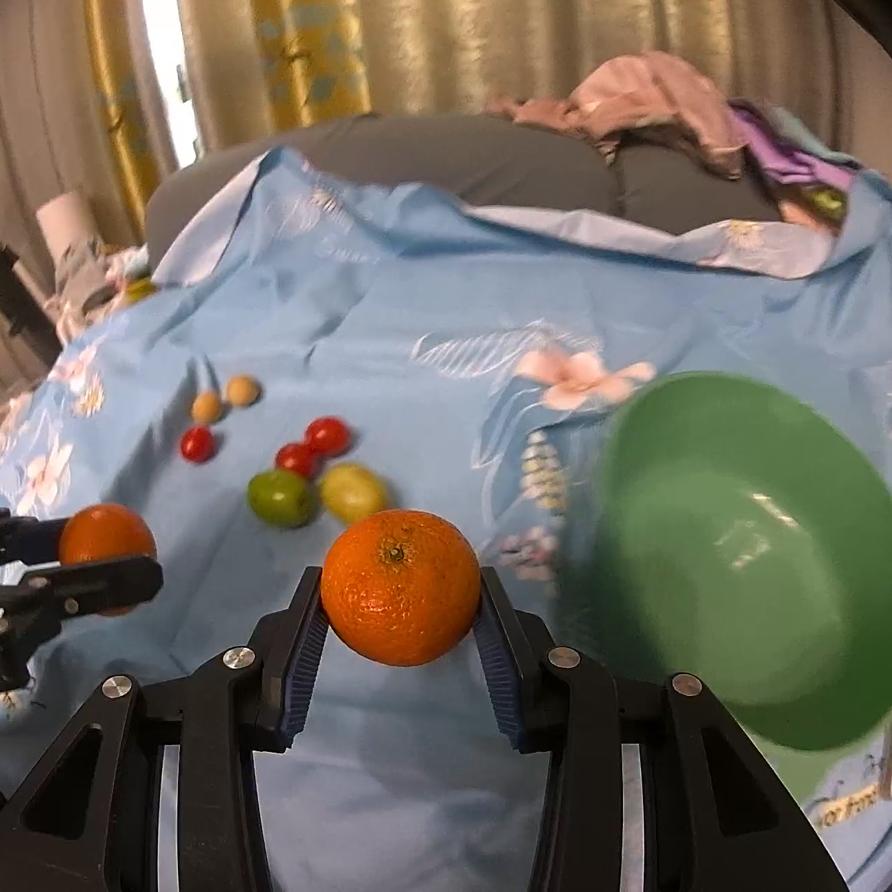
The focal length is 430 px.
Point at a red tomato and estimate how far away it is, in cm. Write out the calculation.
Pixel: (328, 435)
Edge pixels: (305, 437), (350, 437)
Apparent span = 350 - 305 = 45 px
Real span ~ 3.0 cm
Distance = focal length * real span / apparent span = 430 * 3.0 / 45 = 28.7 cm
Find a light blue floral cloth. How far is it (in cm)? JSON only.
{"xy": [477, 345], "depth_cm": 30.5}
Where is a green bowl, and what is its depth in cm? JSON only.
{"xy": [753, 560], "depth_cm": 18.4}
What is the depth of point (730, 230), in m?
0.350
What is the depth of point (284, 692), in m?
0.070
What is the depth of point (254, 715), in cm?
6.6
